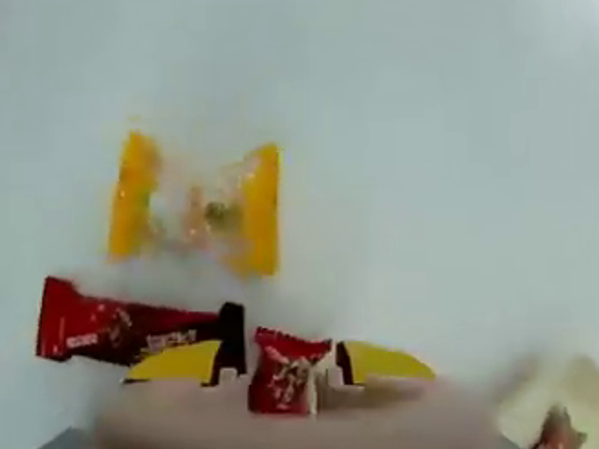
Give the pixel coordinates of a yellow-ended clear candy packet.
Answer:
(193, 202)

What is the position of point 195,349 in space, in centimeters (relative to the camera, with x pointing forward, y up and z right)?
(10.0, -3.5, -2.8)

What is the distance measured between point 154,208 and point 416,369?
11.4 centimetres

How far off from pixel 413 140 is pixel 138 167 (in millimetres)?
133

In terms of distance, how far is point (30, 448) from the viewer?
5.35 inches

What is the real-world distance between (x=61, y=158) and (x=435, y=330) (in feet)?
0.651

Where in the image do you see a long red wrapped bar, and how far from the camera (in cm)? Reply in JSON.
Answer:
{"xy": [127, 327], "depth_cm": 14.5}

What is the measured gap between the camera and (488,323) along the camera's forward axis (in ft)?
0.590

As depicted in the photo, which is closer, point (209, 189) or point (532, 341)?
point (209, 189)

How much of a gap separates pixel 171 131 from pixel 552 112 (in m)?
0.232

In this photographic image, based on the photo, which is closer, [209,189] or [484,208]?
[209,189]

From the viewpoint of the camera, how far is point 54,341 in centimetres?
14.0

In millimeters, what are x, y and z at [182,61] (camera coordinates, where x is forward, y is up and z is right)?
(177, 81, -59)

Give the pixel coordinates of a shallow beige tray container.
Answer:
(583, 438)

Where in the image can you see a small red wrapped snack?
(288, 374)

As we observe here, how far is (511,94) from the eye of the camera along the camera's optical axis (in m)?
0.205

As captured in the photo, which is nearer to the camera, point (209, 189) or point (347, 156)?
point (209, 189)

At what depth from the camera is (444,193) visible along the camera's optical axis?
7.35 inches

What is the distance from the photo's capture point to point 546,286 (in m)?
0.188

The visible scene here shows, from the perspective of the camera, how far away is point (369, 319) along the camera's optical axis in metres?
0.172

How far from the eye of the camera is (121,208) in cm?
15.5
